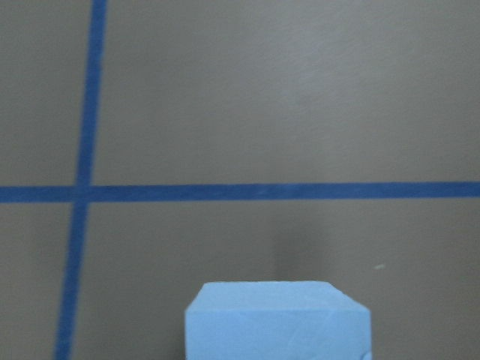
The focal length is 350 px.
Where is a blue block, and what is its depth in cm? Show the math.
Pixel: (264, 320)
Edge pixels: (186, 320), (370, 320)
Size in the image = 370 − 186 = 184 px
Real size ≈ 5.9 cm
Depth = focal length × real size / size in the image = 350 × 5.9 / 184 = 11.2 cm
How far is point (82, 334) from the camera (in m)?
0.20
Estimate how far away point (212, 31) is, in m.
0.23
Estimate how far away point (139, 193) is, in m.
0.21
